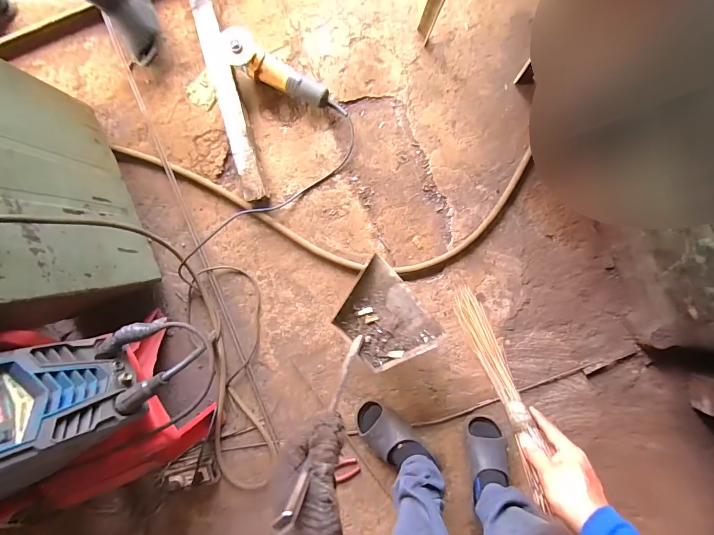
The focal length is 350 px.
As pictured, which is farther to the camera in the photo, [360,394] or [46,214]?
[360,394]

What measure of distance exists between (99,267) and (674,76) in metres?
1.149

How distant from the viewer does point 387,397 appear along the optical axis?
944 mm

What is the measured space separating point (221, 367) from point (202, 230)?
0.376m

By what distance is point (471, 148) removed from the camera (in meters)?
0.923

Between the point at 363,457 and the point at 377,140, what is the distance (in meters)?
0.862

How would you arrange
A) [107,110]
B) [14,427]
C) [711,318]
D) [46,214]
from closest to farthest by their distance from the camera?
[14,427], [46,214], [711,318], [107,110]

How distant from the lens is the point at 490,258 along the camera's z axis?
941 millimetres

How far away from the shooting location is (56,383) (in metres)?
0.544

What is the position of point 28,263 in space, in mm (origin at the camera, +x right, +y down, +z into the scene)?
(-527, -7, 560)

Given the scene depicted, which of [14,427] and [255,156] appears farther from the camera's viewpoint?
[255,156]

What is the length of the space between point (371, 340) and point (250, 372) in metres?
0.367

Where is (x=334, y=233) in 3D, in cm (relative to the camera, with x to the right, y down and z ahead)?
(-6.1, -9.2, 94.8)

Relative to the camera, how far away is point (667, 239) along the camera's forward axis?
781 mm

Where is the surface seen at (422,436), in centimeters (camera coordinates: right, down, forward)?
(18.1, 46.6, 96.6)

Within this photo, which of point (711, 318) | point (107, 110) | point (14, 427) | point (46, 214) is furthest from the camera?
point (107, 110)

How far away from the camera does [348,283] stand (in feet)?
3.134

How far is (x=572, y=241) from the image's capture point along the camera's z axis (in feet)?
3.044

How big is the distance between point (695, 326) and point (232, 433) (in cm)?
117.8

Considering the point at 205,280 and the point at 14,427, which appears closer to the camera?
the point at 14,427

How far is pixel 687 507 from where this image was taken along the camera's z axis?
91.5 cm

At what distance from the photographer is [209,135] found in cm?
92.2

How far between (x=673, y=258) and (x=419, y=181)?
0.600 m
